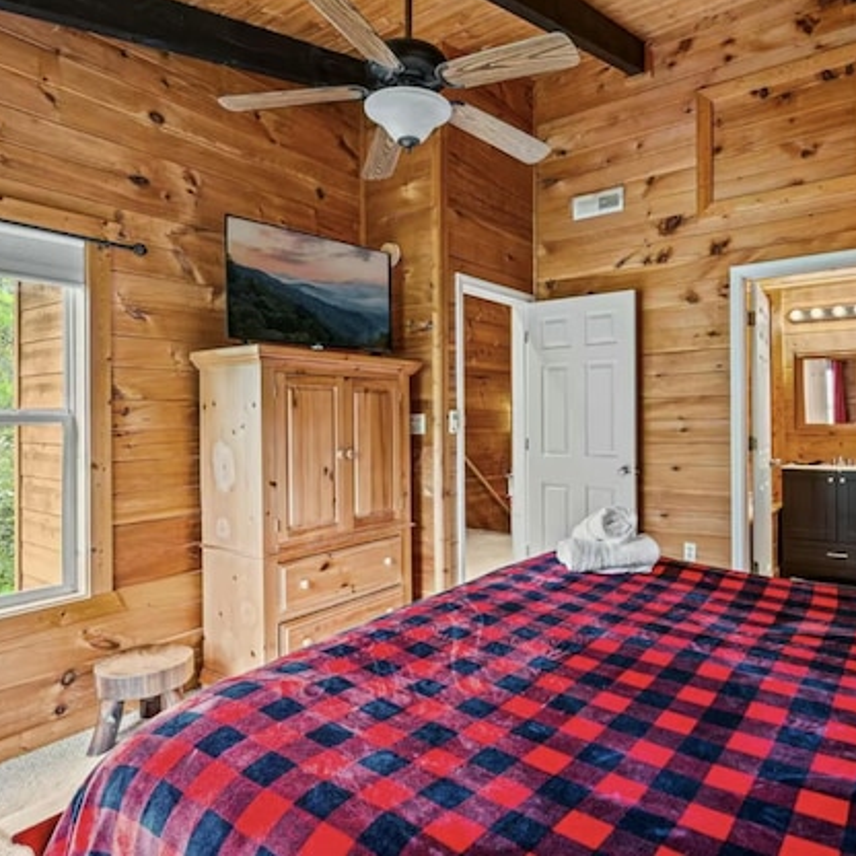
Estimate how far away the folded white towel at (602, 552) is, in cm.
218.0
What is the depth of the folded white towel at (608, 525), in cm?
228.4
